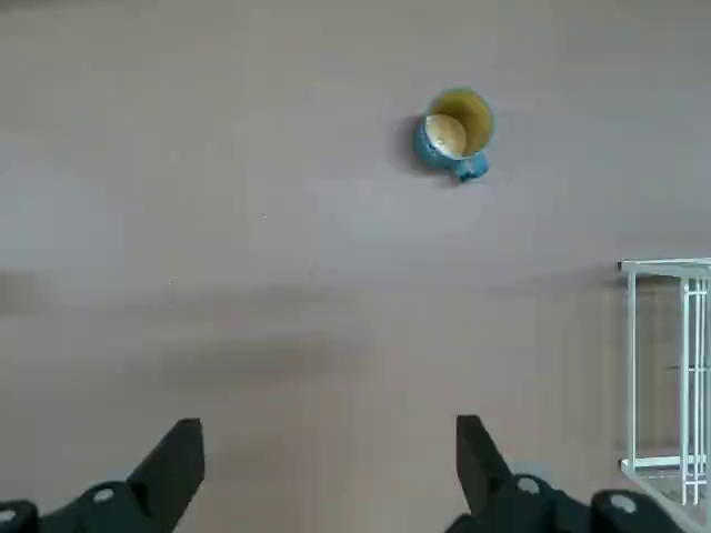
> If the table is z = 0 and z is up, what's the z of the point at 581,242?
0.0 in
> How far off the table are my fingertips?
17.2 in
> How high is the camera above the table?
23.2 in
